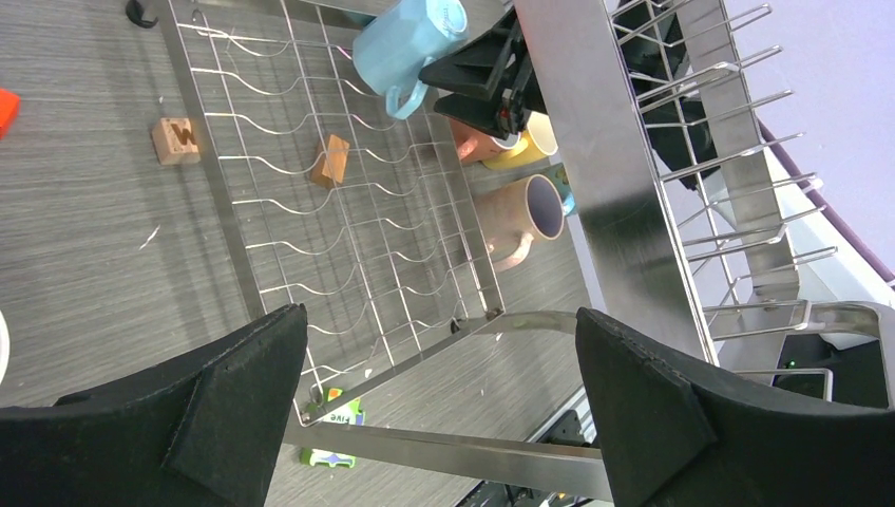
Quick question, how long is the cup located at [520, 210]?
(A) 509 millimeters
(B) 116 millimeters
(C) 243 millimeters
B

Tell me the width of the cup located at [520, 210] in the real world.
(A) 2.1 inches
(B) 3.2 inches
B

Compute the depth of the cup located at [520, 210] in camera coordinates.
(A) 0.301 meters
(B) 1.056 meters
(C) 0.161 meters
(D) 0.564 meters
D

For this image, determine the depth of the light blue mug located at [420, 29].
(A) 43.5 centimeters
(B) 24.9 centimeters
A

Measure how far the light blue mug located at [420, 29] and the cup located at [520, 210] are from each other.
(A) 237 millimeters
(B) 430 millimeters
A

